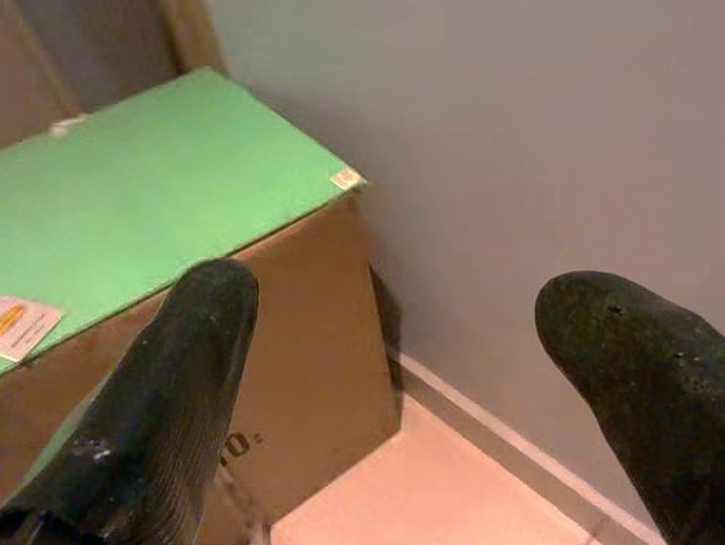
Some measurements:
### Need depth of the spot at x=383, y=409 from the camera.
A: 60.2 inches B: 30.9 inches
B

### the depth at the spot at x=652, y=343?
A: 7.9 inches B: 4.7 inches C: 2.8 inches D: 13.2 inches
C

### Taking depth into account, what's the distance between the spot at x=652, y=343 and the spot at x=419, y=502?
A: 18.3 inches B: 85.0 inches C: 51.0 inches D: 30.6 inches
D

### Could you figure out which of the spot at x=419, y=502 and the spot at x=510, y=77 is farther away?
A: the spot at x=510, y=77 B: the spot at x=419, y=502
B

